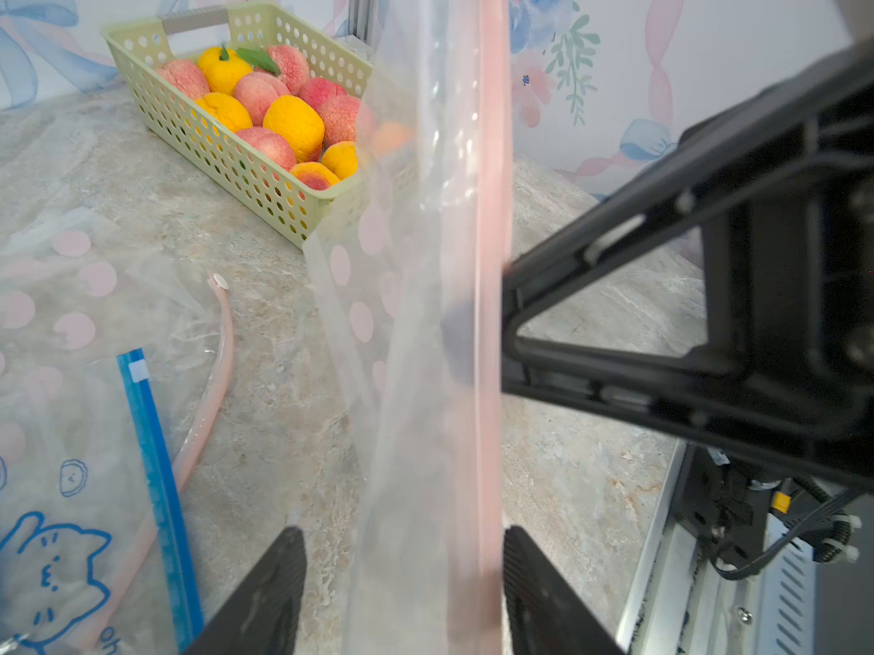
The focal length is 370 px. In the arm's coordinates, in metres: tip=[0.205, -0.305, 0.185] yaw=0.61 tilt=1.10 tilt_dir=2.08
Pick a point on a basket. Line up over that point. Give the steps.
Basket: pixel (239, 168)
Spot straight below the gripper: (352, 583)
Error right in the image ~ -0.135 m
Error up in the image ~ 0.304 m
Image right, in the arm's axes = (cos(yaw), sin(yaw)) = (cos(0.61), sin(0.61)) = (0.820, 0.573)
Image up, in the arm's axes = (-sin(yaw), cos(yaw)) = (-0.573, 0.820)
Move = error right * image right + error up * image up = -0.135 * (0.820, 0.573) + 0.304 * (-0.573, 0.820) = (-0.285, 0.172) m
Target = tip + move = (0.205, -0.305) + (-0.285, 0.172) = (-0.080, -0.133) m
Length of the move = sqrt((-0.285)**2 + 0.172**2) = 0.333 m
Lined up to begin with (within 0.02 m)? 0.333 >= 0.02, so no
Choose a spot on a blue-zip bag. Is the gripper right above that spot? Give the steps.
Blue-zip bag: pixel (57, 510)
Spot straight below the gripper: (352, 583)
Error right in the image ~ -0.180 m
Error up in the image ~ 0.033 m
Image right, in the arm's axes = (cos(yaw), sin(yaw)) = (cos(0.61), sin(0.61)) = (0.820, 0.573)
Image up, in the arm's axes = (-sin(yaw), cos(yaw)) = (-0.573, 0.820)
Move = error right * image right + error up * image up = -0.180 * (0.820, 0.573) + 0.033 * (-0.573, 0.820) = (-0.167, -0.076) m
Target = tip + move = (0.205, -0.305) + (-0.167, -0.076) = (0.038, -0.381) m
Length of the move = sqrt((-0.167)**2 + (-0.076)**2) = 0.183 m
Lined up (within 0.02 m)? 0.183 >= 0.02, so no
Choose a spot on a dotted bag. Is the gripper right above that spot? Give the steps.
Dotted bag: pixel (12, 308)
Spot straight below the gripper: (352, 583)
Error right in the image ~ -0.269 m
Error up in the image ~ 0.161 m
Image right, in the arm's axes = (cos(yaw), sin(yaw)) = (cos(0.61), sin(0.61)) = (0.820, 0.573)
Image up, in the arm's axes = (-sin(yaw), cos(yaw)) = (-0.573, 0.820)
Move = error right * image right + error up * image up = -0.269 * (0.820, 0.573) + 0.161 * (-0.573, 0.820) = (-0.313, -0.022) m
Target = tip + move = (0.205, -0.305) + (-0.313, -0.022) = (-0.108, -0.327) m
Length of the move = sqrt((-0.313)**2 + (-0.022)**2) = 0.314 m
Lined up (within 0.02 m)? 0.314 >= 0.02, so no
